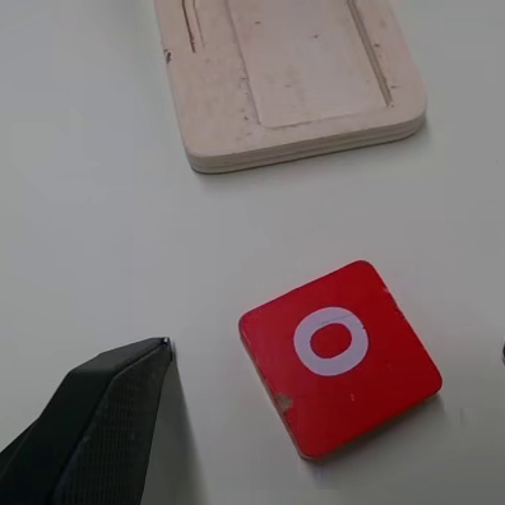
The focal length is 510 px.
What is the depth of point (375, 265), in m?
0.109
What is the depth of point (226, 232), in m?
0.113
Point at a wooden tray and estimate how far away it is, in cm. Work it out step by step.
Position in the image: (278, 79)
Edge pixels: (172, 89), (405, 46)
Size in pixels = √((405 - 172)² + (89 - 46)²) = 237 px
Physical size ≈ 5.9 cm
Depth = focal length × physical size / size in pixels = 510 × 5.9 / 237 = 12.7 cm
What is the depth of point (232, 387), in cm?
10.0
